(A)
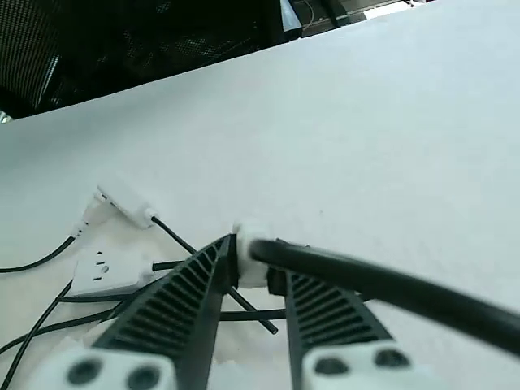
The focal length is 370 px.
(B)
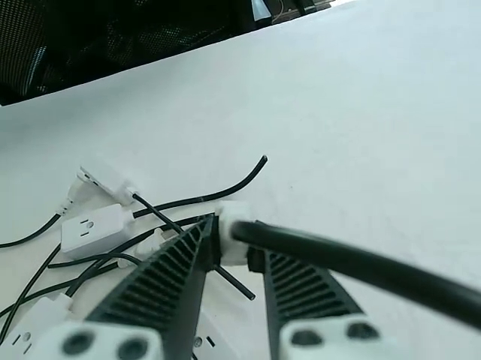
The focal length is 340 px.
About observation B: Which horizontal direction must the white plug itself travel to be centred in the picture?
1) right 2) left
1
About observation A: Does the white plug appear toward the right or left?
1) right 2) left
2
